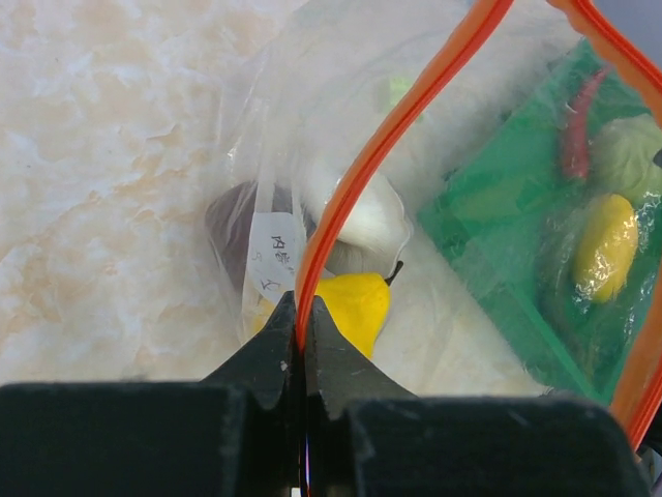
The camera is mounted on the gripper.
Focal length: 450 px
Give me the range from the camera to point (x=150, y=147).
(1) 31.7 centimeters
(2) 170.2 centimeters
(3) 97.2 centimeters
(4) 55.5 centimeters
1

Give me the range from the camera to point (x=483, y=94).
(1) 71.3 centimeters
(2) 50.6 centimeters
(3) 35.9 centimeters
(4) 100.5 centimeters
2

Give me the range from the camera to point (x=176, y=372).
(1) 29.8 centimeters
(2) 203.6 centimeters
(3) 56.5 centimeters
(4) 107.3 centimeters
1

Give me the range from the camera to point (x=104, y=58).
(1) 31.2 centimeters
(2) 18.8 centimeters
1

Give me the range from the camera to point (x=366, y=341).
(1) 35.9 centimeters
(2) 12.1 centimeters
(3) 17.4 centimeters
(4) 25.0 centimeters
4

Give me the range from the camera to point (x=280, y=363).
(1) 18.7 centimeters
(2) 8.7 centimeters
2

